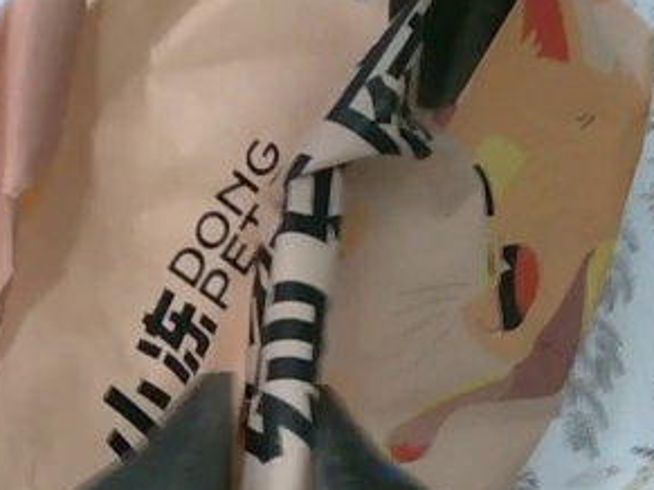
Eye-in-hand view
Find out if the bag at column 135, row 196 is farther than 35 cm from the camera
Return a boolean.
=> false
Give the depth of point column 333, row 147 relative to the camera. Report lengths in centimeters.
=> 13.3 cm
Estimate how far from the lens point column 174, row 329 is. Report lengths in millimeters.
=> 149 mm
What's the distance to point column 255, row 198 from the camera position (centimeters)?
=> 16.2 cm
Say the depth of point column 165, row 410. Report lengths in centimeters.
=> 14.3 cm
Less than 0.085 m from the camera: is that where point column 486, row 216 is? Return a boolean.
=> false
